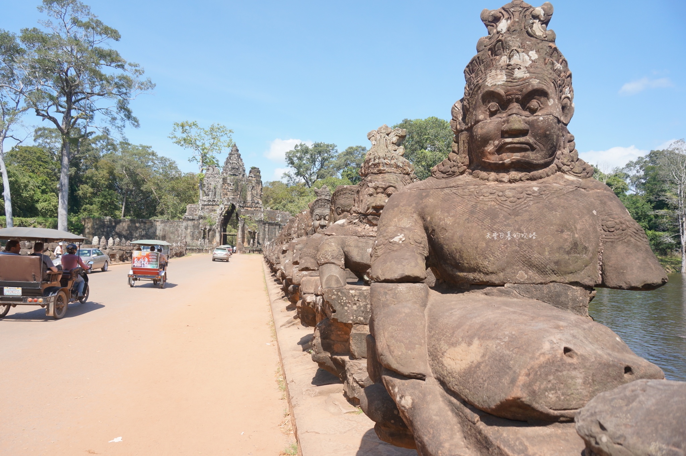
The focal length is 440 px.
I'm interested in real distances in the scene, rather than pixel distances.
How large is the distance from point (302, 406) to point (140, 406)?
1.72 meters

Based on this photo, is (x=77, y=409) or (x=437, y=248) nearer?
(x=437, y=248)

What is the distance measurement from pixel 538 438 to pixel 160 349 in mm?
6405

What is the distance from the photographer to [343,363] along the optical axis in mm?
3955

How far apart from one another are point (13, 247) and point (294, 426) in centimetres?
804

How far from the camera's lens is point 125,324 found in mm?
8477

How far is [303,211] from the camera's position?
474 inches

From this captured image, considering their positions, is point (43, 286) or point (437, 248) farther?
point (43, 286)

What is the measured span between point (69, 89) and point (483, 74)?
3343 cm

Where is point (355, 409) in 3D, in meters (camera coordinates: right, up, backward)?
(0.10, -1.55, -3.72)

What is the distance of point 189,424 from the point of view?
4.04 meters

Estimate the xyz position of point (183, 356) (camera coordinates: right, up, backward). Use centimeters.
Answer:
(-235, -188, -641)

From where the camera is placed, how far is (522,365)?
1459 mm

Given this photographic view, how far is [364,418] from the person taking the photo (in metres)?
3.60

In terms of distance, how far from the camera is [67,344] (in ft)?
22.3

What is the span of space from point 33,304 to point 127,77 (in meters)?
26.1

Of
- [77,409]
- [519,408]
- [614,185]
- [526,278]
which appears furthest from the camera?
[614,185]

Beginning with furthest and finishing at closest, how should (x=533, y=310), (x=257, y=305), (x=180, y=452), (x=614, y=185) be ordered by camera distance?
1. (x=614, y=185)
2. (x=257, y=305)
3. (x=180, y=452)
4. (x=533, y=310)

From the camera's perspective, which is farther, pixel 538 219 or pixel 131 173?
pixel 131 173

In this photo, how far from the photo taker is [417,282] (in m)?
2.17

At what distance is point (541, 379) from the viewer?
141 centimetres

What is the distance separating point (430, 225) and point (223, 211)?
42.0m

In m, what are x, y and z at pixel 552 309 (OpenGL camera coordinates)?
(0.91, -0.35, -1.90)
